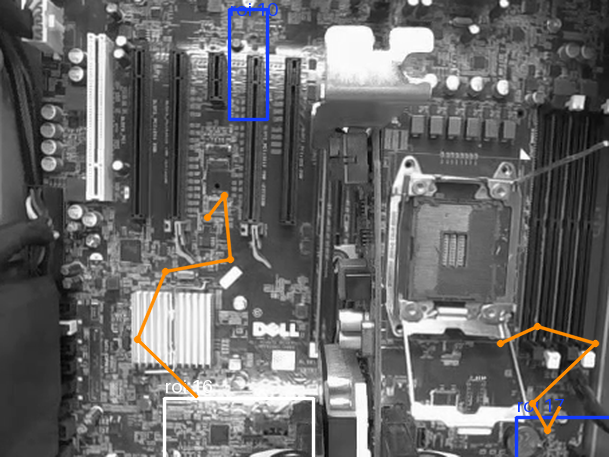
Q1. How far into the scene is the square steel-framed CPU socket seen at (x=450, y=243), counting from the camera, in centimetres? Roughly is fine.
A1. 30 centimetres

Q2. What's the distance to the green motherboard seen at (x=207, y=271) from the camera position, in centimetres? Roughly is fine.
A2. 30 centimetres

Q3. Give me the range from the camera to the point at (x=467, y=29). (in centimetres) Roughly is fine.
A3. 30 centimetres

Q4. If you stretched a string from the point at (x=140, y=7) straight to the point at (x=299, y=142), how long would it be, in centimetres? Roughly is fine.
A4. 11 centimetres

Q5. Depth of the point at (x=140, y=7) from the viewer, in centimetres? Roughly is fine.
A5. 30 centimetres

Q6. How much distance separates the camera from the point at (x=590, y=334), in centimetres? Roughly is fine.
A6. 31 centimetres

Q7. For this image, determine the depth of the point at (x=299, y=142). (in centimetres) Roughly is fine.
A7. 30 centimetres

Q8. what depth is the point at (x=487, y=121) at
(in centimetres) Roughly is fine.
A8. 30 centimetres

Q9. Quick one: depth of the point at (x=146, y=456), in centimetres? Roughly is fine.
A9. 30 centimetres

